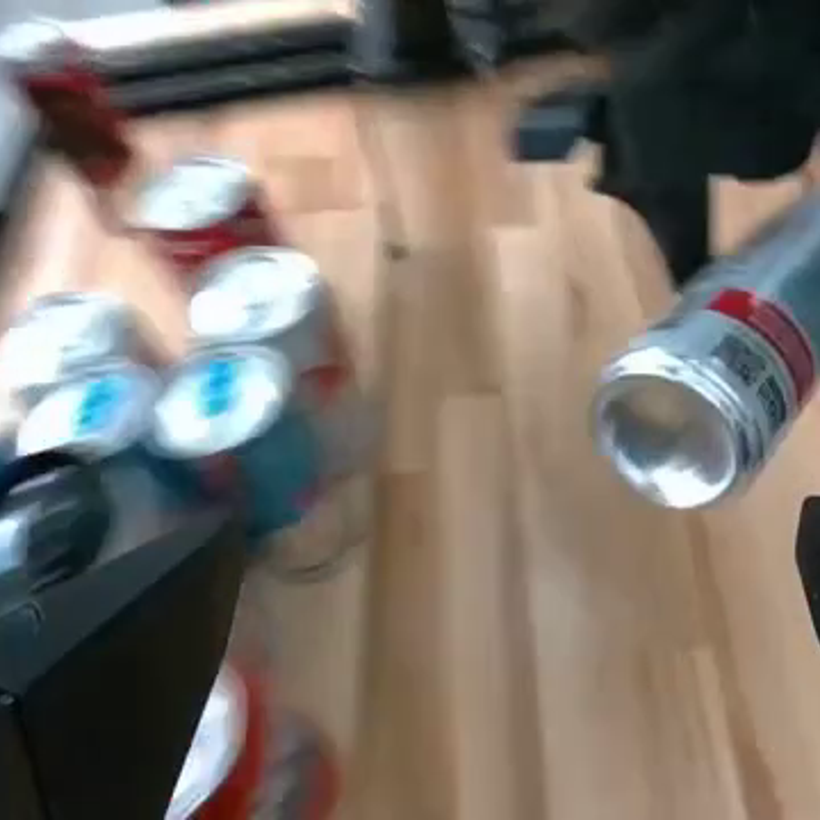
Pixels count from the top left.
If you reflected this image in a mirror held along its side edge, would the reflection show the red can near x=203, y=219 to the right or left of the silver can near x=709, y=386?
a) right b) left
a
If a text caption were centered exactly between the red can near x=203, y=219 and the silver can near x=709, y=386, on which side of the caption would the silver can near x=709, y=386 be: right or left?
a) left b) right
b
If two balls were rolled at equal speed straight from the camera, one to the silver can near x=709, y=386 and one to the red can near x=203, y=219, which object would be hit first, the red can near x=203, y=219 or the silver can near x=709, y=386?
a) the silver can b) the red can
a
After applying np.flipud to the image, which would appear higher, the red can near x=203, y=219 or the silver can near x=709, y=386?
a) the silver can b) the red can
a
